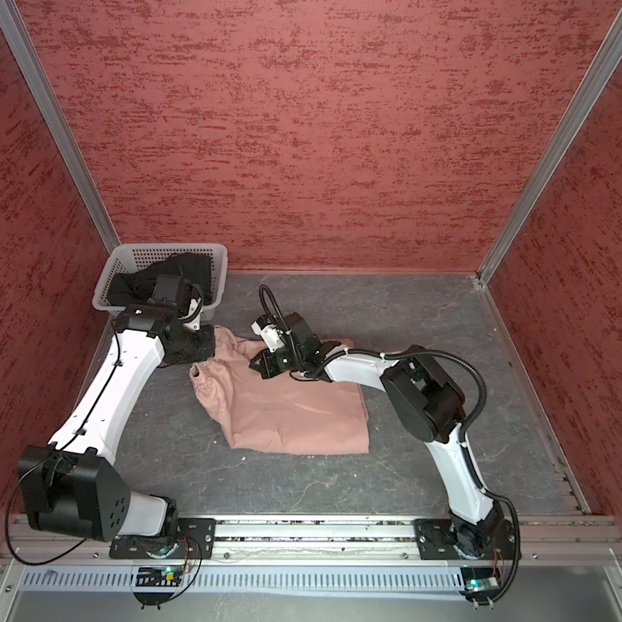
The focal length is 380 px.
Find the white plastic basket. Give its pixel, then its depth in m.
(125, 258), 1.165 m
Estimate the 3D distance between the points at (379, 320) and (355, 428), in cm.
36.7
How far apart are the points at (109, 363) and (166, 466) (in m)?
0.450
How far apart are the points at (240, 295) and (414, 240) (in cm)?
57.1
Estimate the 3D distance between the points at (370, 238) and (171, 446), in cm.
80.3
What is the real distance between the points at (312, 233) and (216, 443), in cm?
65.0
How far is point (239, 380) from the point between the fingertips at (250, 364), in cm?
5.0
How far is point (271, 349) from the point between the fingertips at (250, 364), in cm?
10.9
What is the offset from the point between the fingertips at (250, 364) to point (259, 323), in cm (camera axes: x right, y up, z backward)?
2.8, 10.6, 5.2
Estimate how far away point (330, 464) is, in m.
0.855
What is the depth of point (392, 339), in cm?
108.3
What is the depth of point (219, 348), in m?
0.843
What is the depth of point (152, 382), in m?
0.975
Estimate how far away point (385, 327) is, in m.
1.099
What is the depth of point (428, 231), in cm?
114.3
